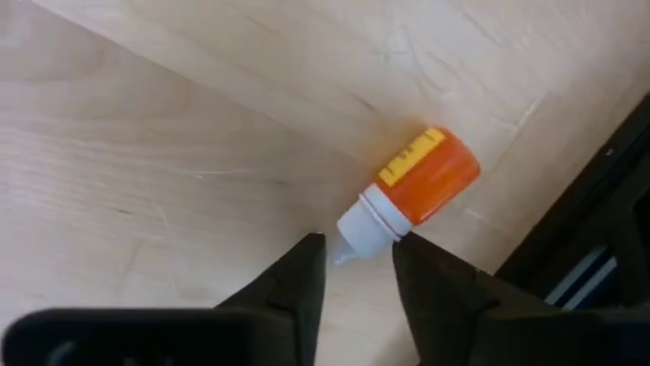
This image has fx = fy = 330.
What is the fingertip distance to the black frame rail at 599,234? 3 in
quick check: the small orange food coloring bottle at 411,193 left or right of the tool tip right
